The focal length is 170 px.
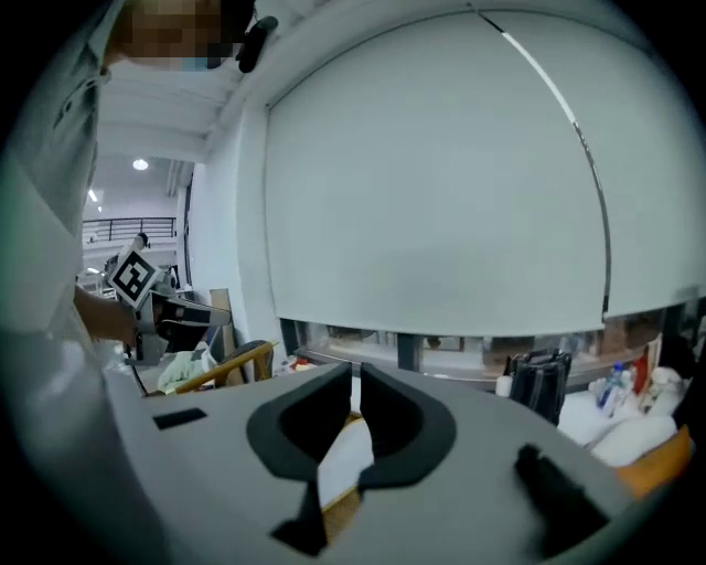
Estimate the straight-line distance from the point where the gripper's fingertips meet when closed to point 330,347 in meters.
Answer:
1.321

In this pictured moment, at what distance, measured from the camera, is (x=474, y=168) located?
44.8 cm

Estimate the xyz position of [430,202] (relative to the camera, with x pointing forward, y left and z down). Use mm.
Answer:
(550, -274, -295)

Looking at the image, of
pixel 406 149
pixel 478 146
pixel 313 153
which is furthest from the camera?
pixel 313 153

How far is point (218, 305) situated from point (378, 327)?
1514 millimetres

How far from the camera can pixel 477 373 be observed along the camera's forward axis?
718 millimetres

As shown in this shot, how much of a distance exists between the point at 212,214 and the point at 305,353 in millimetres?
1580

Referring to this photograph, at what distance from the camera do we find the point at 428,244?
0.578 metres

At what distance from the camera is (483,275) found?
1.615 ft

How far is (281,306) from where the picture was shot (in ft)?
3.559

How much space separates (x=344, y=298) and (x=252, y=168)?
3.907ft

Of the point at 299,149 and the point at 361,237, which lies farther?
the point at 299,149

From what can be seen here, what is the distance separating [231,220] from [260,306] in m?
0.649

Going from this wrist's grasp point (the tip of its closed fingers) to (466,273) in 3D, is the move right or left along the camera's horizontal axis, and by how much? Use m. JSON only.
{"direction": "right", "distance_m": 0.392}

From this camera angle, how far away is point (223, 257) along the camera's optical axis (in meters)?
1.119

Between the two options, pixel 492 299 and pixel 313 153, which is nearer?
pixel 492 299

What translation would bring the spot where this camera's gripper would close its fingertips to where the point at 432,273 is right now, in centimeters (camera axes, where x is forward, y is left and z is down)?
(47.6, -29.0, -8.7)

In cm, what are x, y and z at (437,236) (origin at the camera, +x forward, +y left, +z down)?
(55.8, -29.3, -16.6)

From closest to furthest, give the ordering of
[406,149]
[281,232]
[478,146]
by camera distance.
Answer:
[478,146] < [406,149] < [281,232]

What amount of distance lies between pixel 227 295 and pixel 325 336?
0.922 metres

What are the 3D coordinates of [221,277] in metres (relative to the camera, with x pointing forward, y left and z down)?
(1.206, 1.166, -0.042)

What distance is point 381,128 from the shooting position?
588 mm

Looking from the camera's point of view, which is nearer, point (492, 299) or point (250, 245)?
point (492, 299)

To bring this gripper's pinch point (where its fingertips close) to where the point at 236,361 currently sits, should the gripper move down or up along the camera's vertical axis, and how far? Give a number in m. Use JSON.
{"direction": "down", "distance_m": 0.200}

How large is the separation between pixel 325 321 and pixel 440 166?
0.888 metres

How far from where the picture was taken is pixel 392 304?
68.0cm

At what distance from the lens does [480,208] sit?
46.7cm
